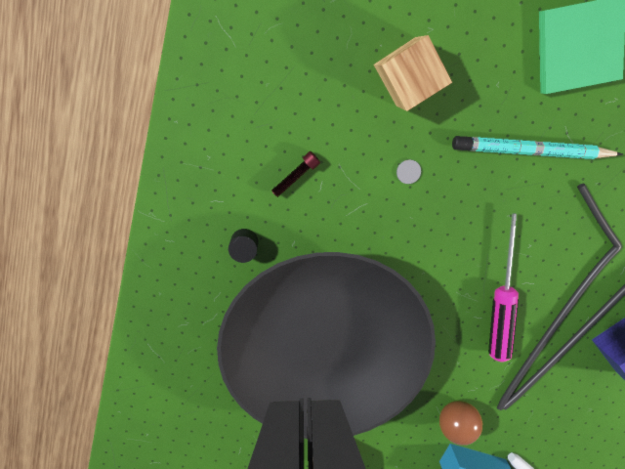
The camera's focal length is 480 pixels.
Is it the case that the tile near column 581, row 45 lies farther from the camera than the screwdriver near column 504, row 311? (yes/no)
no

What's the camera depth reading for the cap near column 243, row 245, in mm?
373

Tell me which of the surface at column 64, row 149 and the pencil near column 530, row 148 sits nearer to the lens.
pencil near column 530, row 148

